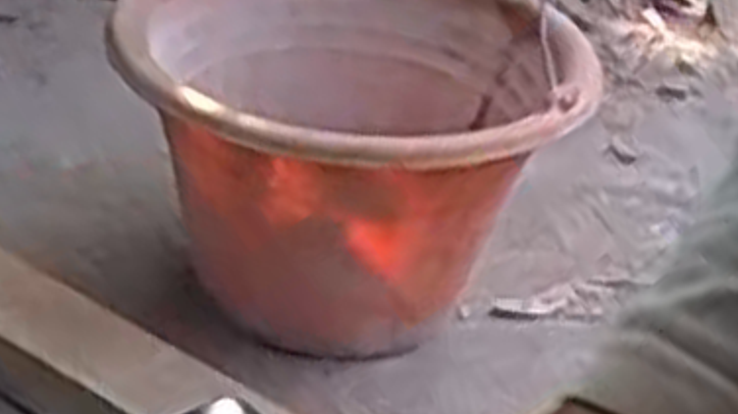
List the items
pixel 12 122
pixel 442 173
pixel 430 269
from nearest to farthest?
pixel 442 173, pixel 430 269, pixel 12 122

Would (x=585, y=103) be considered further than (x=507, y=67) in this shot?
No

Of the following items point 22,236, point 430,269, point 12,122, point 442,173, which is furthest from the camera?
point 12,122

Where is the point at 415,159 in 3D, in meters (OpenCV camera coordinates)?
(0.022, -0.022, 0.733)

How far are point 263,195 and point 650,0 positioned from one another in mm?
612

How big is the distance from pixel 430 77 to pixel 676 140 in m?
0.268

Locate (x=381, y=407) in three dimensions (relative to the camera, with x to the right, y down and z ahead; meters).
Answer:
(0.007, 0.105, 0.824)

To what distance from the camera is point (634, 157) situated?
1097mm

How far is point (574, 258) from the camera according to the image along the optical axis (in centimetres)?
99.2

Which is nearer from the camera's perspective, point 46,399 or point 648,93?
point 46,399

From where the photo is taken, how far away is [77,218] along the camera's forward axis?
0.970 meters

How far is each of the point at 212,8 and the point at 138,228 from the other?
5.73 inches

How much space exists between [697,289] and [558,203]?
26.32 inches

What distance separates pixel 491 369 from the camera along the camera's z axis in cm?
86.5

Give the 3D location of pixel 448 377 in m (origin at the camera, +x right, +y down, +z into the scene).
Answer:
(0.043, 0.093, 0.856)

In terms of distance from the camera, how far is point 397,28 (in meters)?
0.987

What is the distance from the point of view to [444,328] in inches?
34.59

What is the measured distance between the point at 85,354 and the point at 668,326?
0.453 m

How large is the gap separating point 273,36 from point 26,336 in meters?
0.252

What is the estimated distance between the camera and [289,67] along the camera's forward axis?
94.8cm

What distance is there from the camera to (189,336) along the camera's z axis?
2.681 feet

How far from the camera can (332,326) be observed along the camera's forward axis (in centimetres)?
85.4

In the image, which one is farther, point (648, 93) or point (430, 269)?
point (648, 93)
